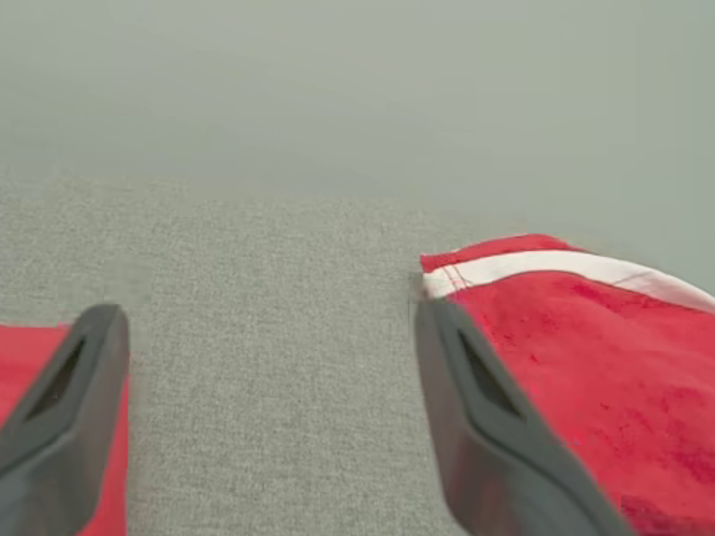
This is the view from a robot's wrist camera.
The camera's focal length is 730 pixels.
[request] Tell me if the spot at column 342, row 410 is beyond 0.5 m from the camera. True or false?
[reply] false
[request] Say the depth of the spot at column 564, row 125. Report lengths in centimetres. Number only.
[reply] 78.1
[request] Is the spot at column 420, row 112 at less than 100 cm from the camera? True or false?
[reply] true
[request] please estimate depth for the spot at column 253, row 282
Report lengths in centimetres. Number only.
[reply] 36.6
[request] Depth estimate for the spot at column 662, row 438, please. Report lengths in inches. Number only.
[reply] 11.3
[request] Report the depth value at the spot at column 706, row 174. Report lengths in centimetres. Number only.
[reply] 82.5
